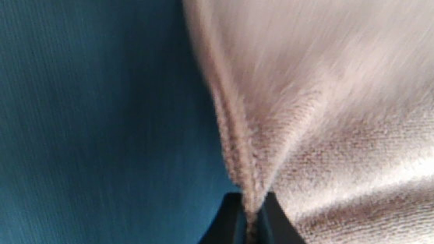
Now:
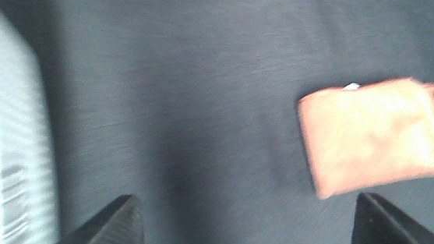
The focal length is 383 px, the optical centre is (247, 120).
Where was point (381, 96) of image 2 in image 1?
out of view
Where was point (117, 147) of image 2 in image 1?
out of view
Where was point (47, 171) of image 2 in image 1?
out of view
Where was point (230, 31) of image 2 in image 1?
out of view
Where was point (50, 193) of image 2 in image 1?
out of view
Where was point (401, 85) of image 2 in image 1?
out of view
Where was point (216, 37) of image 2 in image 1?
out of view
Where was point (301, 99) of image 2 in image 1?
out of view
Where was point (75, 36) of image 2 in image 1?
out of view
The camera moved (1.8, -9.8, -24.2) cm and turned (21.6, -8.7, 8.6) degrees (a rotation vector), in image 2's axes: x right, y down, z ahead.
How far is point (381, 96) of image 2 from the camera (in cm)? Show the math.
Same point in image 1: out of view, so can't triangulate
Estimated depth ≈ 41.6 cm
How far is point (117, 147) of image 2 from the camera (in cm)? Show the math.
Same point in image 1: out of view, so can't triangulate
Estimated depth ≈ 39.7 cm
